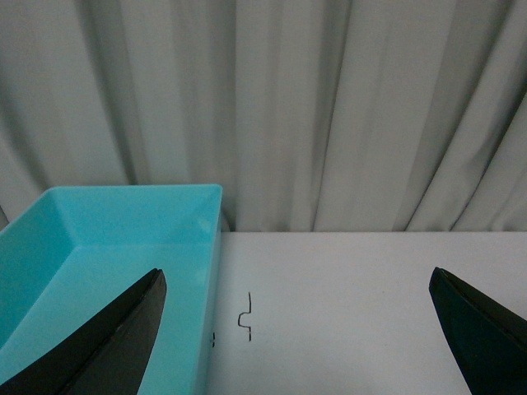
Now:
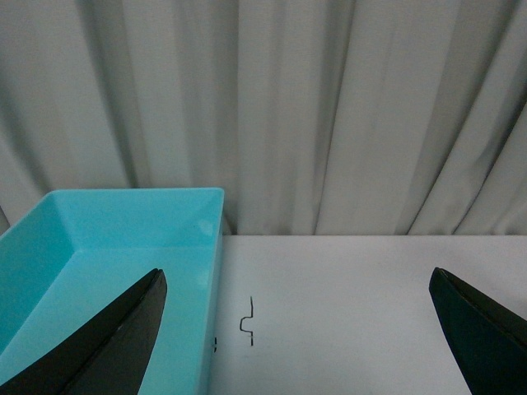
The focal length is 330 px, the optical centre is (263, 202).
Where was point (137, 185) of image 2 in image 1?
[136, 182]
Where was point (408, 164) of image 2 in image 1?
[405, 160]
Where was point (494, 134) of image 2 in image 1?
[491, 130]
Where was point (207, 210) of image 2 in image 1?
[206, 206]
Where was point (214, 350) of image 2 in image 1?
[212, 345]
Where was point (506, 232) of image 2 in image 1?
[503, 228]
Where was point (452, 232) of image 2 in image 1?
[450, 228]
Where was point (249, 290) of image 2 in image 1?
[247, 286]
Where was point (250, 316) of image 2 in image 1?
[248, 312]
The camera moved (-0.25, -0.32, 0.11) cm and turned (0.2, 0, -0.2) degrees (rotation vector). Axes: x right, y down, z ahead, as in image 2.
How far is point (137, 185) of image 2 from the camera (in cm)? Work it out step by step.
In image 1: (136, 182)
Lens distortion: small
Corrected for the turn = (136, 182) rotated by (-0.2, 0, 0.2) degrees = (136, 183)
Disparity in y = 183 - 185 = -2 px, too small to triangulate
Depth ~ 48.8 cm
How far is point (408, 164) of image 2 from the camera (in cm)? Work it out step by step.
In image 1: (405, 160)
Lens distortion: small
Corrected for the turn = (405, 160) rotated by (-0.2, 0, 0.2) degrees = (405, 162)
Disparity in x = 405 - 408 = -3 px, too small to triangulate
Depth ~ 45.2 cm
